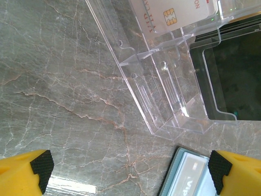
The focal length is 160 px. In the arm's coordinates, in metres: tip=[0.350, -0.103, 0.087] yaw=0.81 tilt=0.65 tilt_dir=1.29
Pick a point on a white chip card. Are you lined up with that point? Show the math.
White chip card: pixel (175, 14)
Spot straight below the gripper: (87, 123)
Error right in the picture ≈ 0.057 m
Error up in the picture ≈ 0.094 m
Picture right, in the arm's axes = (cos(yaw), sin(yaw)) = (cos(0.81), sin(0.81)) = (0.689, 0.724)
Picture up, in the arm's axes = (-sin(yaw), cos(yaw)) = (-0.724, 0.689)
Move = error right × picture right + error up × picture up = 0.057 × (0.689, 0.724) + 0.094 × (-0.724, 0.689) = (-0.029, 0.106) m
New position = tip + move = (0.350, -0.103) + (-0.029, 0.106) = (0.321, 0.003) m
Length of the move = √((-0.029)² + 0.106²) = 0.110 m
Lined up (within 0.02 m)? 0.110 ≥ 0.02, so no
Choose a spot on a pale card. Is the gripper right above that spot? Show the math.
Pale card: pixel (195, 176)
Spot straight below the gripper: (87, 123)
Error right in the picture ≈ 0.161 m
Error up in the picture ≈ -0.114 m
Picture right, in the arm's axes = (cos(yaw), sin(yaw)) = (cos(0.81), sin(0.81)) = (0.689, 0.724)
Picture up, in the arm's axes = (-sin(yaw), cos(yaw)) = (-0.724, 0.689)
Move = error right × picture right + error up × picture up = 0.161 × (0.689, 0.724) + (-0.114) × (-0.724, 0.689) = (0.193, 0.038) m
New position = tip + move = (0.350, -0.103) + (0.193, 0.038) = (0.543, -0.065) m
Length of the move = √(0.193² + 0.038²) = 0.197 m
Lined up (within 0.02 m)? 0.197 ≥ 0.02, so no
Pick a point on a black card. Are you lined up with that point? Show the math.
Black card: pixel (234, 78)
Spot straight below the gripper: (87, 123)
Error right in the picture ≈ 0.109 m
Error up in the picture ≈ 0.043 m
Picture right, in the arm's axes = (cos(yaw), sin(yaw)) = (cos(0.81), sin(0.81)) = (0.689, 0.724)
Picture up, in the arm's axes = (-sin(yaw), cos(yaw)) = (-0.724, 0.689)
Move = error right × picture right + error up × picture up = 0.109 × (0.689, 0.724) + 0.043 × (-0.724, 0.689) = (0.044, 0.109) m
New position = tip + move = (0.350, -0.103) + (0.044, 0.109) = (0.394, 0.006) m
Length of the move = √(0.044² + 0.109²) = 0.118 m
Lined up (within 0.02 m)? 0.118 ≥ 0.02, so no
